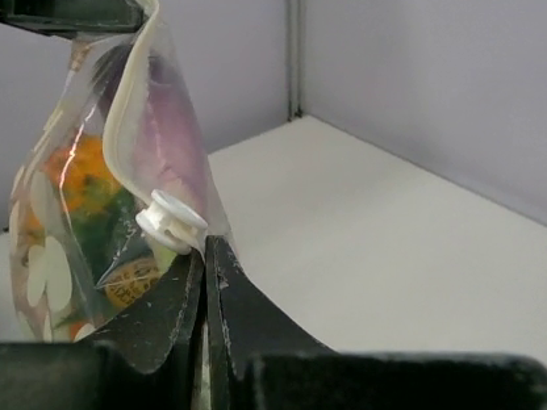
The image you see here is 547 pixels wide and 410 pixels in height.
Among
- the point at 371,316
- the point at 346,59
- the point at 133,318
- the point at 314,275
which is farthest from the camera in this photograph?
the point at 346,59

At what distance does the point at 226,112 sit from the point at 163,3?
0.869ft

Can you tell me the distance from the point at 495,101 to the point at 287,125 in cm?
40.7

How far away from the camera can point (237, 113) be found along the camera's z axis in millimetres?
1067

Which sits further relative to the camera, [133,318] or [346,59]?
[346,59]

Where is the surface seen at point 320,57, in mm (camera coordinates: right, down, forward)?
(93, -298, 1037)

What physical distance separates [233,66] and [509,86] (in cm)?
49.3

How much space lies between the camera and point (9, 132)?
2.568 ft

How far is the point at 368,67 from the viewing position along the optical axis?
3.114 feet

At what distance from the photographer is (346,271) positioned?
701 millimetres

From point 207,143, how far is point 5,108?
1.334 feet

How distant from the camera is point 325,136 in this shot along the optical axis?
3.351 feet

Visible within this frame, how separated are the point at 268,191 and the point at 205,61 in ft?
0.967

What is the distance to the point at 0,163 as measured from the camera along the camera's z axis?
0.796 meters

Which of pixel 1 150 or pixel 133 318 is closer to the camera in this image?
pixel 133 318

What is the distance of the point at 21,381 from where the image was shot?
1.22 inches

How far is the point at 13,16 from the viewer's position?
11.05 inches

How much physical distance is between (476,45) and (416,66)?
0.115m

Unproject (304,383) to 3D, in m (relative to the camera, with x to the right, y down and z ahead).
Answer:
(0.002, 0.011, 0.033)

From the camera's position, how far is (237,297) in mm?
98

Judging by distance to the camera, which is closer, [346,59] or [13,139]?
[13,139]

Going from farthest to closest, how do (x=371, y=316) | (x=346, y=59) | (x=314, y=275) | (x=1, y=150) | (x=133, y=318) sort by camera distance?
(x=346, y=59), (x=1, y=150), (x=314, y=275), (x=371, y=316), (x=133, y=318)

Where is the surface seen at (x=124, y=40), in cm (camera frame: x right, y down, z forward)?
(-8.4, -9.3, 28.0)
